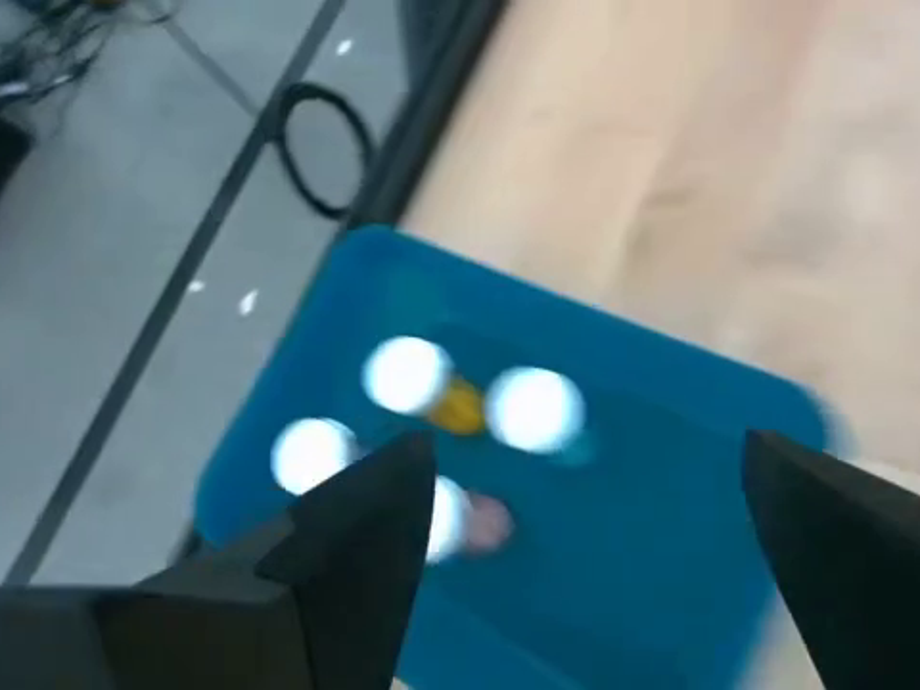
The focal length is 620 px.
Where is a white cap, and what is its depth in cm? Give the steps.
Location: (405, 376)
Edges: (389, 408), (423, 340)
Span in the image = sqrt((423 - 389)^2 + (408 - 340)^2) = 76 px
Actual span ≈ 2.5 cm
Distance = focal length * actual span / span in the image = 620 * 2.5 / 76 = 20.4 cm
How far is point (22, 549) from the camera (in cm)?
135.6
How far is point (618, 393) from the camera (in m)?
0.25
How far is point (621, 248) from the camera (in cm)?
27.0
